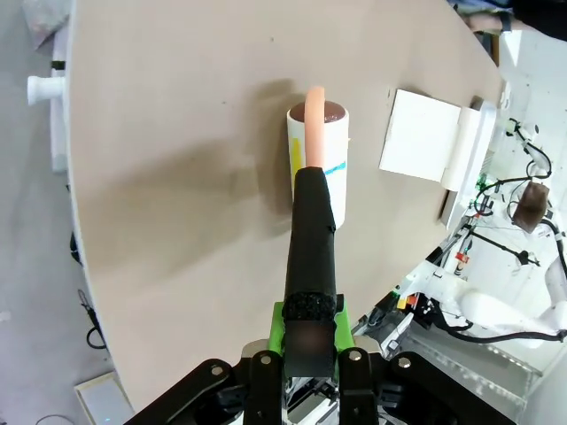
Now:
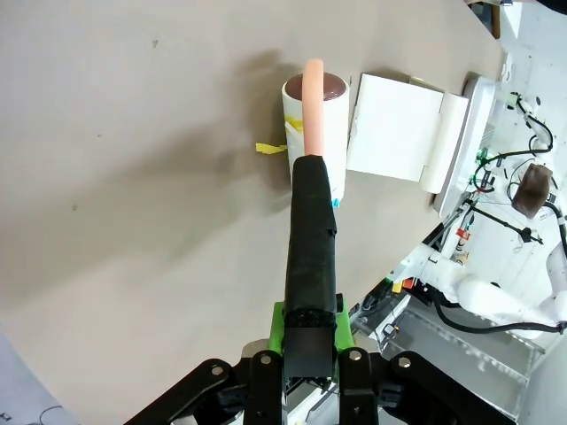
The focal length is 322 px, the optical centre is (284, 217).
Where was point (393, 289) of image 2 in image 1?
[398, 306]
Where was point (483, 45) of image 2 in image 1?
[485, 72]
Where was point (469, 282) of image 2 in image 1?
[472, 294]
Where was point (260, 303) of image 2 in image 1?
hidden
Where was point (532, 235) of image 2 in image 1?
[530, 258]
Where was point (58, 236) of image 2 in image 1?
[171, 187]
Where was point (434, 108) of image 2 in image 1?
[453, 120]
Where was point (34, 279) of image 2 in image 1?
[139, 225]
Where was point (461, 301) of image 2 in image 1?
[464, 313]
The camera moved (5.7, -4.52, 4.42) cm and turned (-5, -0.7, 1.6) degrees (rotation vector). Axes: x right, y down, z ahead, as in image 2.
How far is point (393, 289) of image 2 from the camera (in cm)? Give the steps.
In image 1: (398, 306)
Lens distortion: too large to triangulate
Estimated depth ≈ 120.7 cm
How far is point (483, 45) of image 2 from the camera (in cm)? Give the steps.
In image 1: (485, 72)
Lens distortion: too large to triangulate
Estimated depth ≈ 58.1 cm
